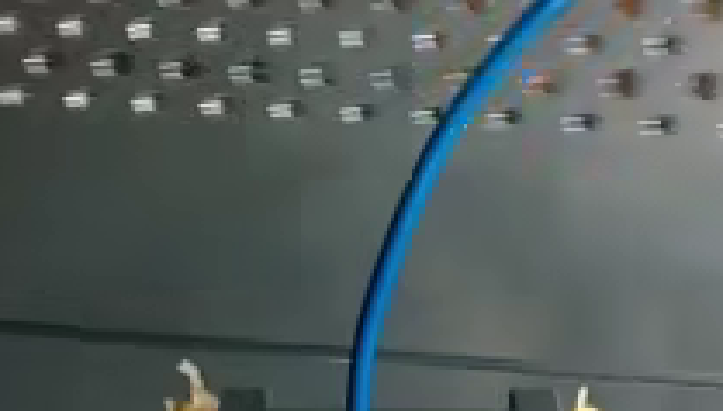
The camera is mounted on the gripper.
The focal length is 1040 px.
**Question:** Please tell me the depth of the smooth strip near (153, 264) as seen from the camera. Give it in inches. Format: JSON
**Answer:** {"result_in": 12.0}

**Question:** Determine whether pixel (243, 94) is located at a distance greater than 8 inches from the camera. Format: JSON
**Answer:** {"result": true}

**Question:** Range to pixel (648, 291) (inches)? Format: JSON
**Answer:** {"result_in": 11.0}

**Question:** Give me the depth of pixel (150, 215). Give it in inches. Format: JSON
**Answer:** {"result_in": 11.9}

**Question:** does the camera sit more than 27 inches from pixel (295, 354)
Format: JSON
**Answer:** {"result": false}

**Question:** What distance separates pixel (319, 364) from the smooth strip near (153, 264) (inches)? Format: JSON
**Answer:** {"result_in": 2.2}

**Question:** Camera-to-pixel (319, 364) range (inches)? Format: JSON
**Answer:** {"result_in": 11.8}

